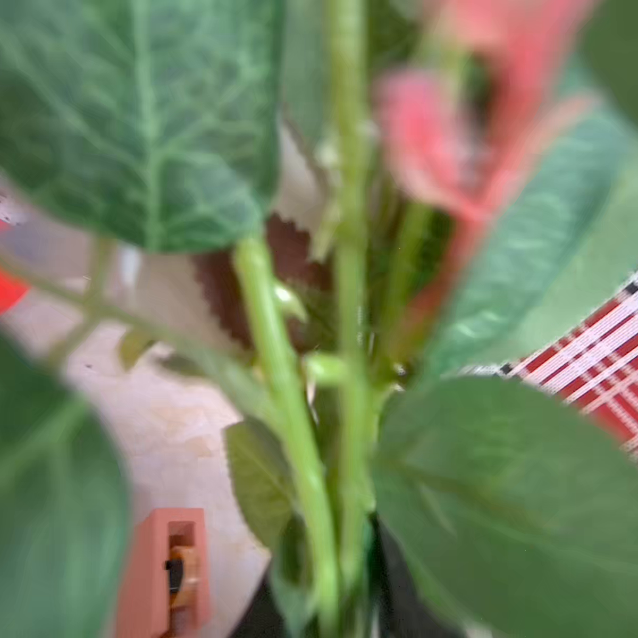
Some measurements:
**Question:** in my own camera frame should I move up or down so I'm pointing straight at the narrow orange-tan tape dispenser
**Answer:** Down

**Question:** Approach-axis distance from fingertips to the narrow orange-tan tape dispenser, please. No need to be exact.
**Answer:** Roughly 9 centimeters

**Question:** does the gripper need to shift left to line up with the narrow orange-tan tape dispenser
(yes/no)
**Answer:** Yes

